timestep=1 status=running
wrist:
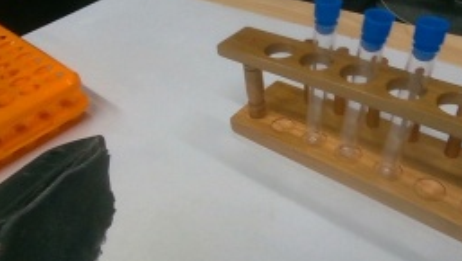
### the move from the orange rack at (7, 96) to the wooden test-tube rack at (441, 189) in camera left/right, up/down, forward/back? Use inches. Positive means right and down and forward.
[+13.2, +2.7, -3.1]

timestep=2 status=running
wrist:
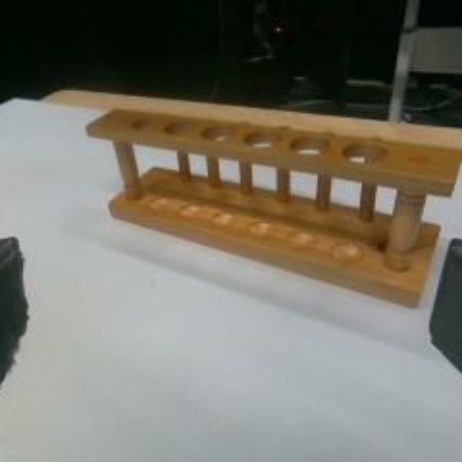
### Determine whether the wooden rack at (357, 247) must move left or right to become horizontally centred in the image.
left

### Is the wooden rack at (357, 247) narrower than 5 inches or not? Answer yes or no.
yes

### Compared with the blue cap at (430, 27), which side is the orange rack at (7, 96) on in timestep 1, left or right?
left

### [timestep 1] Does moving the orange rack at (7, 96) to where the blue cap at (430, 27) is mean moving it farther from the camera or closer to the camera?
closer

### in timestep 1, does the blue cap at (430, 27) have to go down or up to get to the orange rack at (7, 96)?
down

